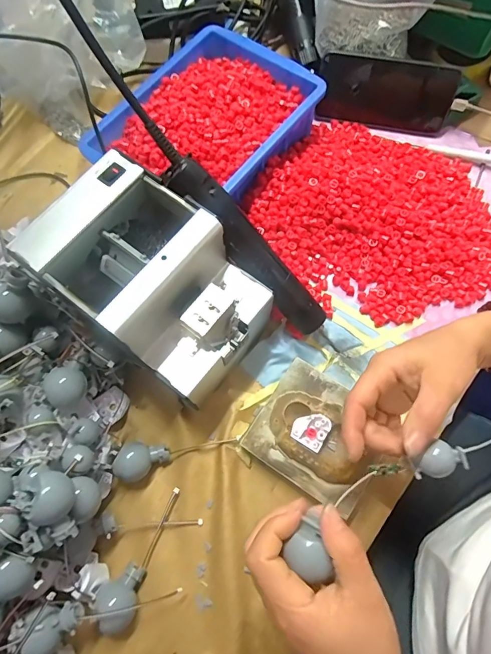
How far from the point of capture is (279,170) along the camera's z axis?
1.533 ft

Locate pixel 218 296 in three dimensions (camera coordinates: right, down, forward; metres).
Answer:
(-0.024, -0.026, 0.347)

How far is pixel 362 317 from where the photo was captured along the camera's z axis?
43.9 cm

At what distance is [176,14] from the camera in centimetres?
54.6

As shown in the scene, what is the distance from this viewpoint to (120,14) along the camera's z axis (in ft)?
1.701

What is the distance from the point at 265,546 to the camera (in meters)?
0.235

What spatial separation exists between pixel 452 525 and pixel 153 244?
411 millimetres

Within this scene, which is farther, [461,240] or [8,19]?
[8,19]

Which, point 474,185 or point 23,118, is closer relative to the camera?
point 474,185

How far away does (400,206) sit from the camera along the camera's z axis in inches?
17.91

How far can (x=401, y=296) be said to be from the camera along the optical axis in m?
0.438

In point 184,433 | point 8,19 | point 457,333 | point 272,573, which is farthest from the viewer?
point 8,19

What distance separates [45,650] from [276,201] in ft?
1.515

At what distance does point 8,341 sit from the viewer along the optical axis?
1.142 ft

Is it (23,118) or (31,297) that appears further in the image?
(23,118)

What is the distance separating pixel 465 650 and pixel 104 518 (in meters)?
0.313

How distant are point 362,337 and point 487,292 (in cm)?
15.1

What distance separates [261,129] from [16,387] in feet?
1.197

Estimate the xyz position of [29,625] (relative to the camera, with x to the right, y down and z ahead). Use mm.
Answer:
(-168, 231, 312)

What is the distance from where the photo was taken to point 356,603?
0.227 m

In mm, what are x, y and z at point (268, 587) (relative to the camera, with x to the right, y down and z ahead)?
(13, 148, 228)

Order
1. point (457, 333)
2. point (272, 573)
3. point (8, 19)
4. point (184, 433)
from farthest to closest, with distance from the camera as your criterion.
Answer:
point (8, 19) > point (184, 433) > point (457, 333) > point (272, 573)

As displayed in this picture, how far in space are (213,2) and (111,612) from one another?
71.9cm
